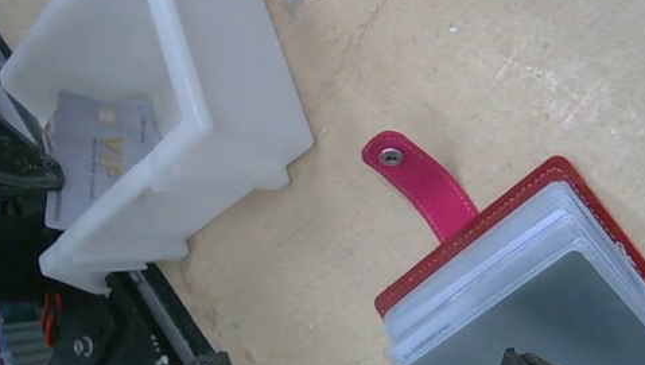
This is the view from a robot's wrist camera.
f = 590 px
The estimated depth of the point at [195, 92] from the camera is 23.5cm.
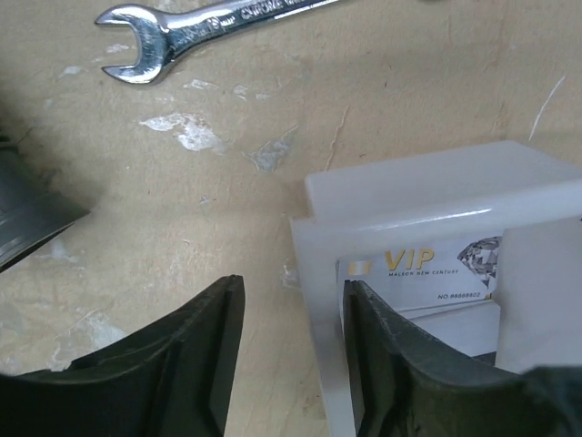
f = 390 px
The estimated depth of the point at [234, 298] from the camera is 13.7cm.
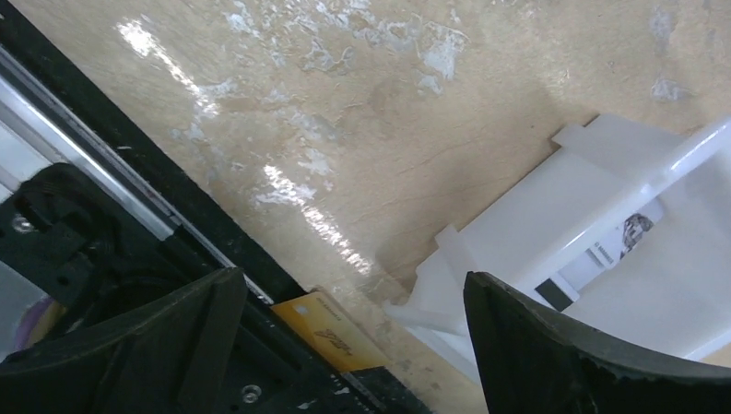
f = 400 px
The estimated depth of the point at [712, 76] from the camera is 22.9cm.
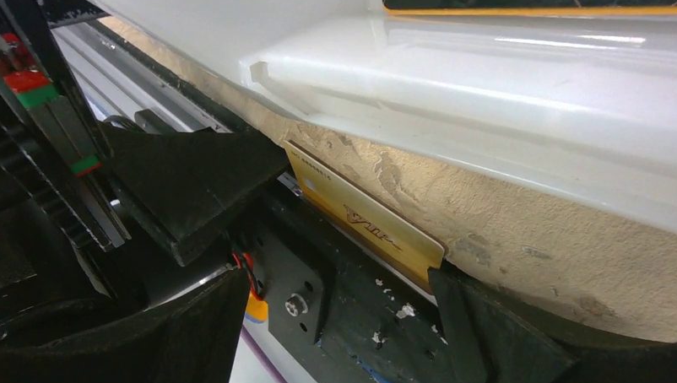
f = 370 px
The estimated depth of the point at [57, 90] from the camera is 8.3cm.
